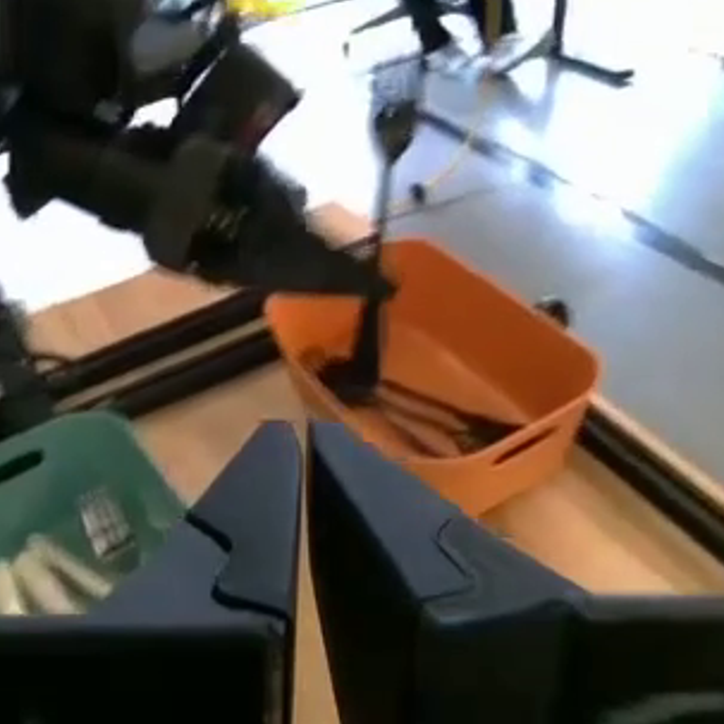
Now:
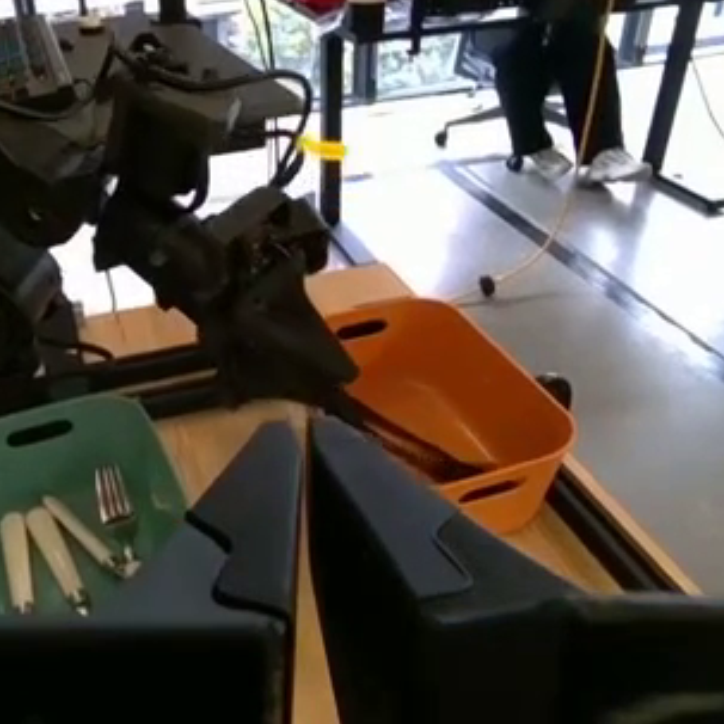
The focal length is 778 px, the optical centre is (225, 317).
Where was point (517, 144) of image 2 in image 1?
[422, 42]
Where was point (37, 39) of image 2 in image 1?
out of view
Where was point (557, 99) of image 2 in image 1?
out of view
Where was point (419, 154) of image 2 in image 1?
[326, 67]
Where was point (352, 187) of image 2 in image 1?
hidden
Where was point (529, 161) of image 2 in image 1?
[433, 58]
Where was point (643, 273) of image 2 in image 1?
[563, 155]
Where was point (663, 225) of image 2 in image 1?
[573, 104]
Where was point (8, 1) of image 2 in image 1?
out of view
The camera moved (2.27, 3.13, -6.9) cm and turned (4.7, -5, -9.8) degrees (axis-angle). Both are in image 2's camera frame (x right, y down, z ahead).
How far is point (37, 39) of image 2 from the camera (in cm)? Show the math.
In image 1: out of view, so can't triangulate
Depth ≈ 107.2 cm
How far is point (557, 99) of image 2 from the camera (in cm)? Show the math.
In image 1: out of view, so can't triangulate
Depth ≈ 302.2 cm
